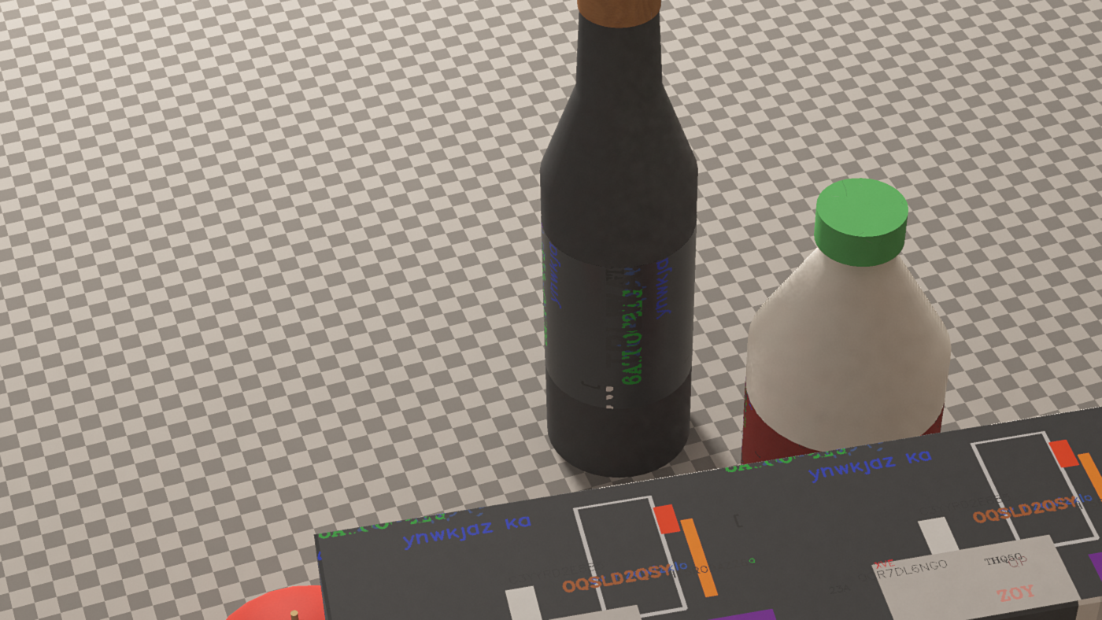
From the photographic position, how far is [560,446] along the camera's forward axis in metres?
0.93

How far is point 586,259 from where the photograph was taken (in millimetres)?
850

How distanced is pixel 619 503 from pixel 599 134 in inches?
13.51

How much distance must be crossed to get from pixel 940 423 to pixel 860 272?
78 mm

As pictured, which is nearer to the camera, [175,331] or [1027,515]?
[1027,515]

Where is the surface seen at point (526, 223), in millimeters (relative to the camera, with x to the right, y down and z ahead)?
(-11, -40, 1047)

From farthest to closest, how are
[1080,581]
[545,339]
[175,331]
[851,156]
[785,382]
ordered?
[851,156]
[175,331]
[545,339]
[785,382]
[1080,581]

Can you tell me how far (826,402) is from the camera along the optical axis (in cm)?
75.6

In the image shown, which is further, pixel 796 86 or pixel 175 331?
pixel 796 86

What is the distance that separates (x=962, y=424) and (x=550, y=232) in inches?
8.20

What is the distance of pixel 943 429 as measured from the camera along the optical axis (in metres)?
0.94

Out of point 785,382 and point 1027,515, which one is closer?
point 1027,515

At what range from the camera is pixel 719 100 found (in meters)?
1.11

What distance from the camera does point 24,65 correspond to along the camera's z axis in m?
1.15

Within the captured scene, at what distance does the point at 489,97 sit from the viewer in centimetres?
111.9

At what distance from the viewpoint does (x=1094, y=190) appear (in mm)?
1057

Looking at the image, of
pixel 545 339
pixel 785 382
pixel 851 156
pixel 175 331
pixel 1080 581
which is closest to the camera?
pixel 1080 581

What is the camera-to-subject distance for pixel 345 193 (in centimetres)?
106.5

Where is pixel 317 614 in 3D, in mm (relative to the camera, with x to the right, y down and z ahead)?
(-81, 105, 781)

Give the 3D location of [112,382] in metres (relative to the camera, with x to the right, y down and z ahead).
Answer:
(-0.189, 0.031, 0.974)

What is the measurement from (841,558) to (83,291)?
1.980ft

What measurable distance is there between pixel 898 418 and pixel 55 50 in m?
0.57

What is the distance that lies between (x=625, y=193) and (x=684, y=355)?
0.317ft
